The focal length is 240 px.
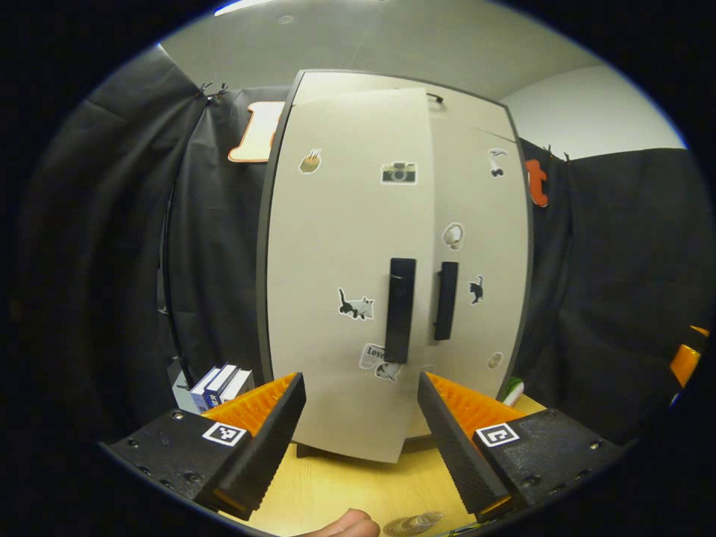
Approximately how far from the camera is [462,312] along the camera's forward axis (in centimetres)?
37.9

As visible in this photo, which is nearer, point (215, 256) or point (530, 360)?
point (215, 256)

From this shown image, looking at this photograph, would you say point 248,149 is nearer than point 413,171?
No

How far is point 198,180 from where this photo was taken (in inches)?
24.25

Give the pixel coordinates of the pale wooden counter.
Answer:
[350,484]

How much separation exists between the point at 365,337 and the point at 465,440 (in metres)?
0.256

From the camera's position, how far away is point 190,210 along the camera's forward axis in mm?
610

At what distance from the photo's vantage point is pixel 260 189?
0.659 meters

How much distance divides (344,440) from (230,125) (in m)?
1.057

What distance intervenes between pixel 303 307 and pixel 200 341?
0.558 meters

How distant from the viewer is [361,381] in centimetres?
31.8

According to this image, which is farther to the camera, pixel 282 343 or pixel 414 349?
pixel 282 343

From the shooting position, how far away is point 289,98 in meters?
0.346

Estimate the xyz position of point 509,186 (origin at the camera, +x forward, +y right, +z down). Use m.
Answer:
(0.369, 0.292, -0.183)

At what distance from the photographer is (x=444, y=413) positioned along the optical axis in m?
0.089

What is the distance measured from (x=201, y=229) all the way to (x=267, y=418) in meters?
0.759

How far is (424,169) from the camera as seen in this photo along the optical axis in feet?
0.904

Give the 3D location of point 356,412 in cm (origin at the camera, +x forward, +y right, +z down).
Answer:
(32.2, -0.4, 26.6)
